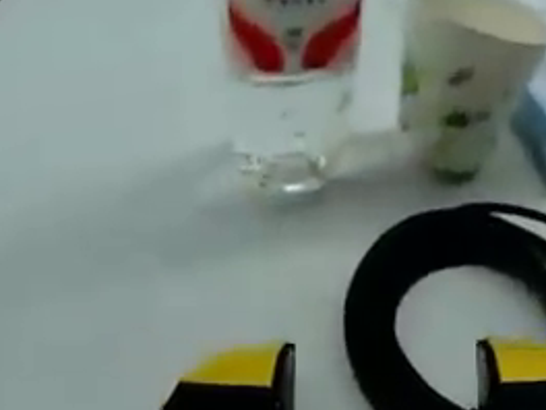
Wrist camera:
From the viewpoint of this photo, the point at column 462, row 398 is 127 millimetres away.
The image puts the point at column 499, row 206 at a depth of 170 millimetres.
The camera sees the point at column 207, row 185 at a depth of 205 millimetres.
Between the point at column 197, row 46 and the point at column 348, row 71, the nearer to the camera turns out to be the point at column 348, row 71.
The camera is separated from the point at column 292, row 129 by 170 millimetres.
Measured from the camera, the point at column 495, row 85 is 157 millimetres away.
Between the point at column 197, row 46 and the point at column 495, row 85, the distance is 223 millimetres.
